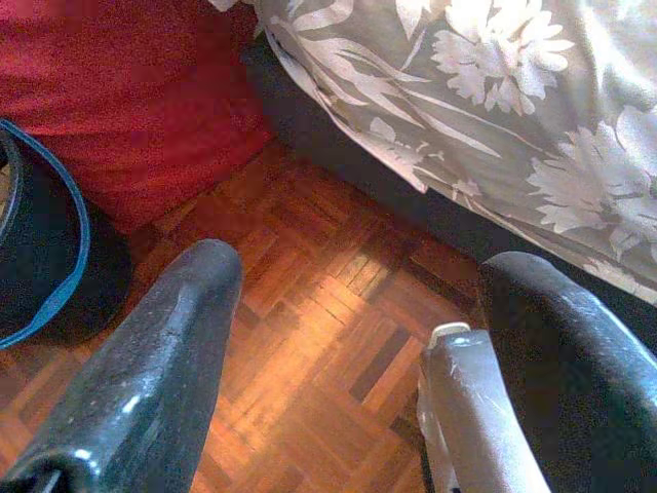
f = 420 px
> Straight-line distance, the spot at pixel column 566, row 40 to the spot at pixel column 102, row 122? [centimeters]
Roughly 57.4 cm.
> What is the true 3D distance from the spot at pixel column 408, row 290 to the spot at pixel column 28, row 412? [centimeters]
Roughly 66.1 cm.
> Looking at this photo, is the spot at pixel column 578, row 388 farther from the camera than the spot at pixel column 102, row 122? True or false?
False.
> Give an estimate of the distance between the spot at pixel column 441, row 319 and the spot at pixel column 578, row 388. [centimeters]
Roughly 59.9 cm.
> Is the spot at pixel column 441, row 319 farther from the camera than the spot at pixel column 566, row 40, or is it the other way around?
The spot at pixel column 441, row 319.
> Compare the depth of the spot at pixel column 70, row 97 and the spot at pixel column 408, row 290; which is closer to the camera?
The spot at pixel column 70, row 97.
